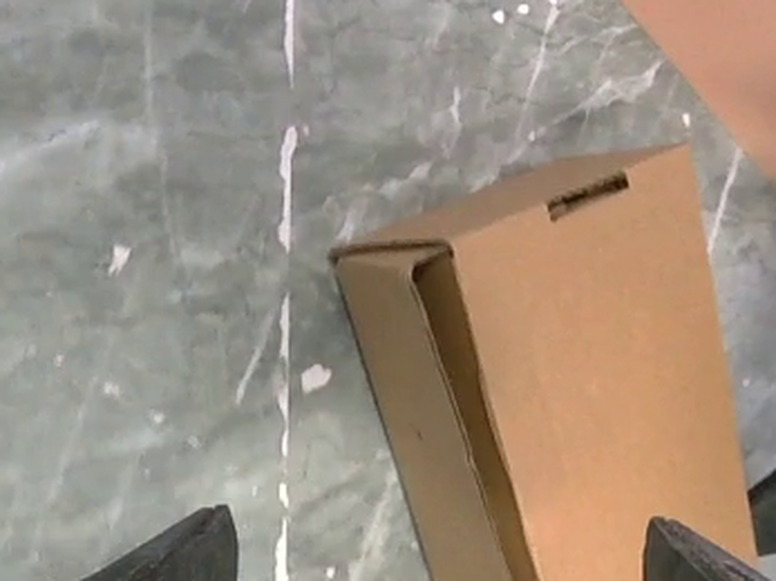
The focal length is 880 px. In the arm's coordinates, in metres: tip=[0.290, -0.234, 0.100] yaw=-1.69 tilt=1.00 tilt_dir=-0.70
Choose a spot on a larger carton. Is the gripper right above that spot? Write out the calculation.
Larger carton: pixel (535, 318)
Where the gripper would land: (225, 476)
Offset right in the image ≈ 0.054 m
Offset up in the image ≈ 0.039 m
Image right, in the arm's axes = (cos(yaw), sin(yaw)) = (cos(-1.69), sin(-1.69)) = (-0.119, -0.993)
Image up, in the arm's axes = (-sin(yaw), cos(yaw)) = (0.993, -0.119)
Move = offset right × image right + offset up × image up = 0.054 × (-0.119, -0.993) + 0.039 × (0.993, -0.119) = (0.032, -0.058) m
New position = tip + move = (0.290, -0.234) + (0.032, -0.058) = (0.322, -0.292) m
Distance to move = √(0.032² + (-0.058)²) = 0.066 m
Lined up (within 0.02 m)? 0.066 ≥ 0.02, so no
